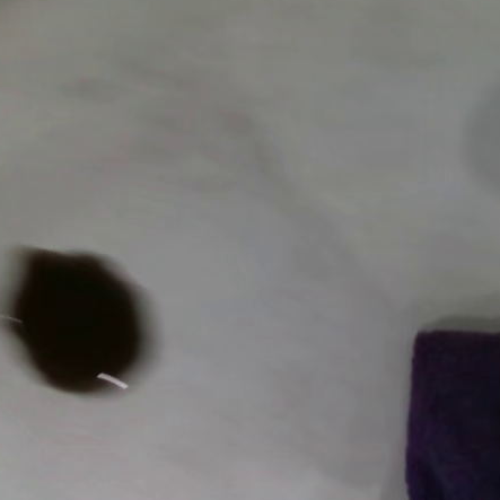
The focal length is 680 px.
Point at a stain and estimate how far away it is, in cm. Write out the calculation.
Pixel: (75, 318)
Edge pixels: (12, 298), (146, 346)
Size in pixels = √((146 − 12)² + (346 − 298)²) = 142 px
True size ≈ 4.8 cm
Depth = focal length × true size ÷ size in pixels = 680 × 4.8 ÷ 142 = 23.0 cm
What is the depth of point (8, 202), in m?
0.23
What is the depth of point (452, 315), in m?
0.24
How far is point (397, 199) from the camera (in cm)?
24.1
